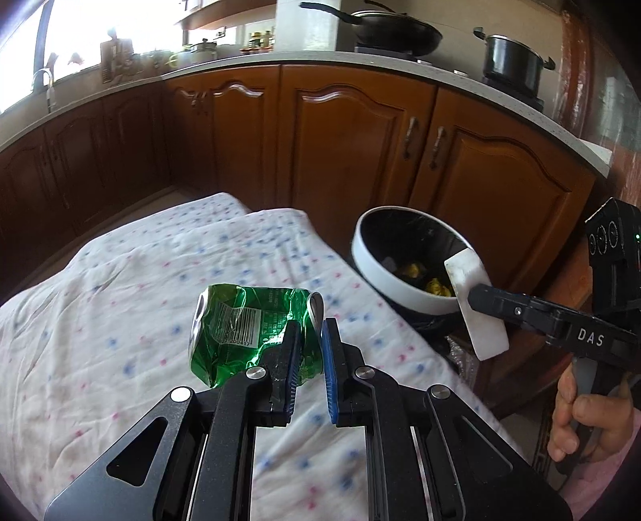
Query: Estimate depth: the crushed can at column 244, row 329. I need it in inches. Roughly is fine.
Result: about 5in
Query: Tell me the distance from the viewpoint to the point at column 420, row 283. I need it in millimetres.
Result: about 356mm
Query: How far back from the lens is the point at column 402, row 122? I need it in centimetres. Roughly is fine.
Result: about 48cm
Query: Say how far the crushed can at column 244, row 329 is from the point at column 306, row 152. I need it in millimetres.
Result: about 678mm
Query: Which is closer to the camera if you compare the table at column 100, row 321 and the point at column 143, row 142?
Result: the table at column 100, row 321
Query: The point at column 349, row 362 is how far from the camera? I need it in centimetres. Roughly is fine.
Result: about 8cm
